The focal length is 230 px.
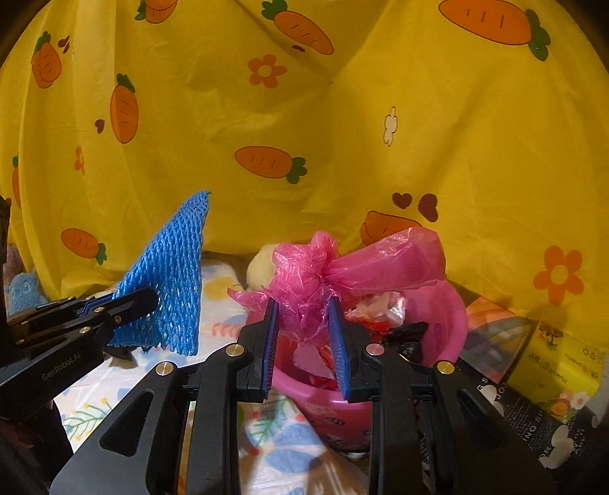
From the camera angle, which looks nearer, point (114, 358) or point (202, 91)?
point (114, 358)

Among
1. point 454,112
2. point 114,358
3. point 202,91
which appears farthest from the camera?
point 202,91

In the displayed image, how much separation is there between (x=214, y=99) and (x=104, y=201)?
1.114ft

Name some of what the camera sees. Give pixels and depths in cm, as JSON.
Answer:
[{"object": "crumpled pink plastic bag", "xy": [324, 274], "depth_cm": 11.9}, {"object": "pink bucket", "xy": [445, 316], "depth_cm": 21.4}]

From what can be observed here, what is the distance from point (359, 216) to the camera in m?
0.51

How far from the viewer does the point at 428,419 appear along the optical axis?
0.176 ft

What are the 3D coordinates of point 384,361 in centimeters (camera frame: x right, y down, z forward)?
(2.7, 3.8, 6.9)

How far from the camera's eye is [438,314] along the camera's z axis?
0.24m

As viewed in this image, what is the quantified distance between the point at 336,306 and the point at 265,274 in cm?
36.9

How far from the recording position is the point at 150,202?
0.40 metres

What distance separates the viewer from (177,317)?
139mm

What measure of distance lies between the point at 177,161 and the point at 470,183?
54.5cm

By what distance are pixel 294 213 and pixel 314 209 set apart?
2.03 inches

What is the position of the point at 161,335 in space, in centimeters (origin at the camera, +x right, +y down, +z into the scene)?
(-9.8, 6.0, 13.4)

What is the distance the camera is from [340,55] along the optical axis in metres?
0.35

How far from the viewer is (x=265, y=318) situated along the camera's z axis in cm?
10.0

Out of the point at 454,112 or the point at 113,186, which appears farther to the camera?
the point at 113,186

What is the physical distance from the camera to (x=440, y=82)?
0.22 metres
